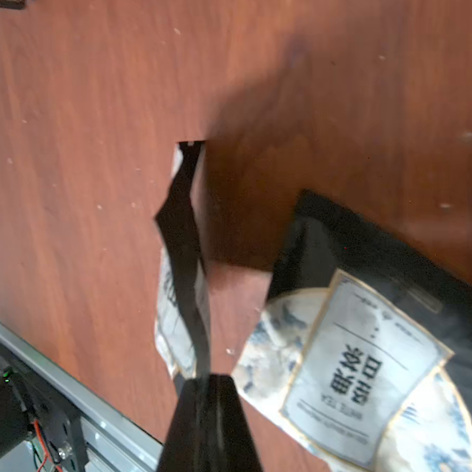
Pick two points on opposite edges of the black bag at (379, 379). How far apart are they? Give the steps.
True size ≈ 6.5 cm
Endpoints: (329, 462), (445, 272)
Size in pixels = √((445 - 329)² + (462 - 272)²) = 223 px
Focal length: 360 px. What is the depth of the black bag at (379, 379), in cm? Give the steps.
Depth = focal length · true size / size in pixels = 360 · 6.5 / 223 = 10.5 cm
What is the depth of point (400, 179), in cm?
10.3
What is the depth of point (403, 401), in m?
0.109
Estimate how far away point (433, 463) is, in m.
0.107
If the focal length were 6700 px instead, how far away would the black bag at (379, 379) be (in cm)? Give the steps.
Depth = focal length · true size / size in pixels = 6700 · 6.5 / 223 = 195.3 cm
